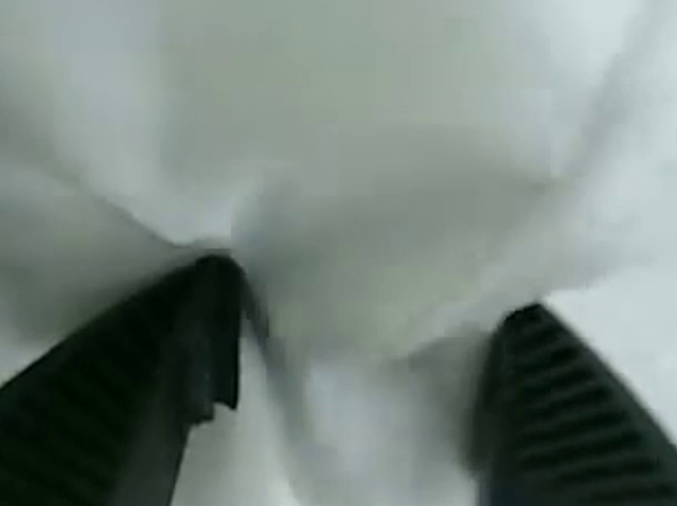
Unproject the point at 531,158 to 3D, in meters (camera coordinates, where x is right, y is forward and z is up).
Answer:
(0.019, 0.098, 0.009)

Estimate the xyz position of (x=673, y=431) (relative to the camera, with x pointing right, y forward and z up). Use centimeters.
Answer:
(4.0, 12.4, -2.1)

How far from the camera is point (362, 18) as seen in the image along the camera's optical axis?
0.291ft

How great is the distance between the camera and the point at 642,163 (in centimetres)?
9.7

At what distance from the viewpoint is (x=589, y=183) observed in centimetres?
10.0

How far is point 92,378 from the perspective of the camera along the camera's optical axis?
0.104 meters

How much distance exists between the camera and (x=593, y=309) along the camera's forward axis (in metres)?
0.111

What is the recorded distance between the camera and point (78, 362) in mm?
106

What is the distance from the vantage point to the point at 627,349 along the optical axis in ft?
0.376

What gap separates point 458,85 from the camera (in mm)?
93

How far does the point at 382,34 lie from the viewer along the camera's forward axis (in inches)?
3.54
